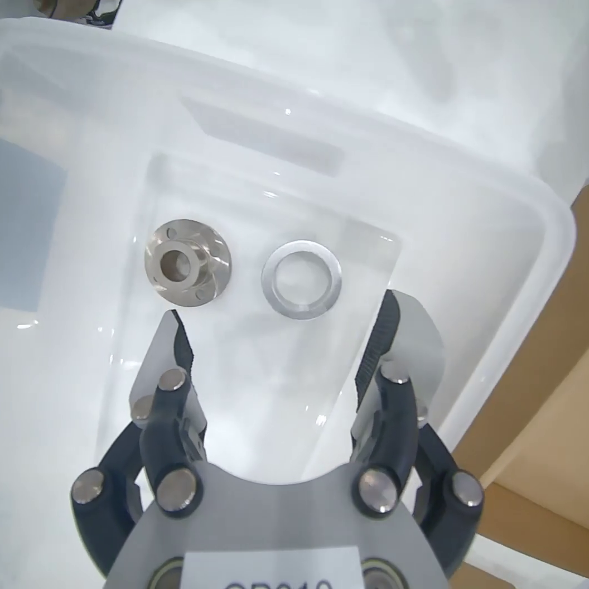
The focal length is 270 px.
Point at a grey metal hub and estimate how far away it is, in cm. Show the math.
Position in the image: (187, 258)
Opposite edges: (187, 219), (187, 306)
Span in the image = 306 - 219 = 87 px
Actual span ≈ 5.7 cm
Distance = focal length × actual span / span in the image = 270 × 5.7 / 87 = 17.7 cm
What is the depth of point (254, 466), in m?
0.21
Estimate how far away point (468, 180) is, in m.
0.16
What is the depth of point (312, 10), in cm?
14.2
